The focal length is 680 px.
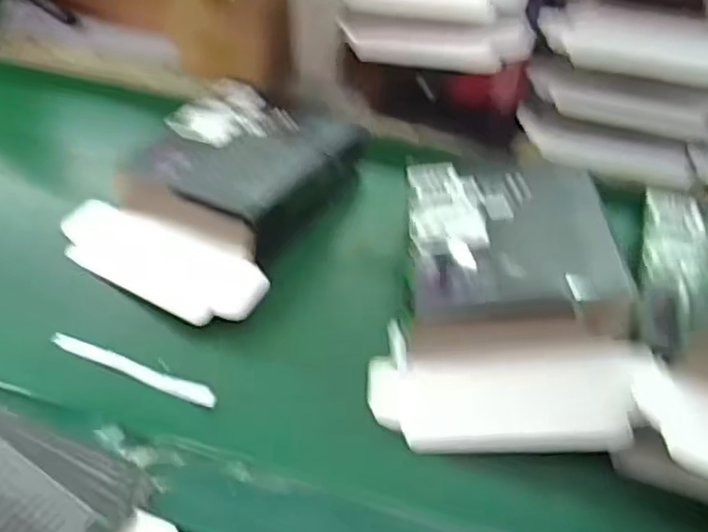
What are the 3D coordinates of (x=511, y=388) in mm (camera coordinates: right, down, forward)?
(117, 91, 503)

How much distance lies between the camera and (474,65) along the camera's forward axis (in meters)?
0.698

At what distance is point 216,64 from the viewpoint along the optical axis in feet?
2.614

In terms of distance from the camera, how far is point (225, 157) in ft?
2.021

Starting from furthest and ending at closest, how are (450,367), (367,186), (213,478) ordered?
(367,186) → (450,367) → (213,478)

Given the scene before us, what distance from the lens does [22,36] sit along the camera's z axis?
2.843 feet

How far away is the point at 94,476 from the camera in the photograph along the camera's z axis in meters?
0.434

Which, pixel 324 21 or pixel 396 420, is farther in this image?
pixel 324 21

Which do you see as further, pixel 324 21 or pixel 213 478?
pixel 324 21

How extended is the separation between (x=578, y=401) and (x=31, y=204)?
0.889m

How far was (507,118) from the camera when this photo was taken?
2.483 feet

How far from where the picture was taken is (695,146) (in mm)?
702

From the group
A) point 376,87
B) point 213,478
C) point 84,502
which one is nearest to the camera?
point 84,502

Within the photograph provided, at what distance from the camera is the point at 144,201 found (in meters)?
0.631

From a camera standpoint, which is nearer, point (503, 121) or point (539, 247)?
point (539, 247)

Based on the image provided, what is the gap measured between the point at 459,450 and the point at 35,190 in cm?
83.4

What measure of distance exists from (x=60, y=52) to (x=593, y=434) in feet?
2.475

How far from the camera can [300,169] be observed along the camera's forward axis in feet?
1.963

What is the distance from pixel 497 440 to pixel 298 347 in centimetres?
16.8

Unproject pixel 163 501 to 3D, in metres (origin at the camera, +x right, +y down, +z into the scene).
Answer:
(-0.126, 0.155, 0.448)

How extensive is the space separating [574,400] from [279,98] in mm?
473

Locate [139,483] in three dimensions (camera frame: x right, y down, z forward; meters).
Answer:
(-0.142, 0.144, 0.448)

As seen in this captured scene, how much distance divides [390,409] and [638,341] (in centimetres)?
18.8
